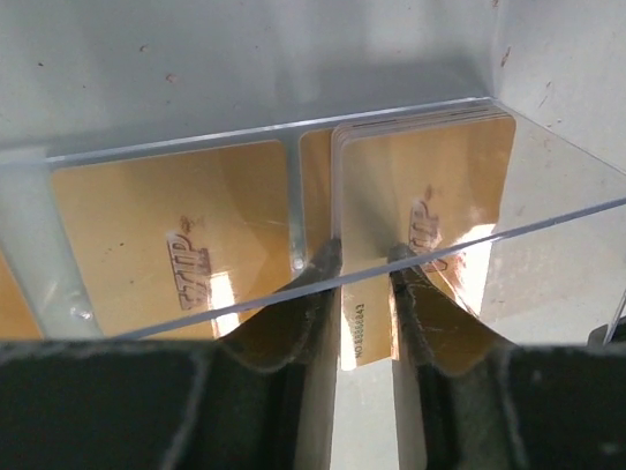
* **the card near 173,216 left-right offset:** 50mm to the left.
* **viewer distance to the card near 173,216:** 127mm.
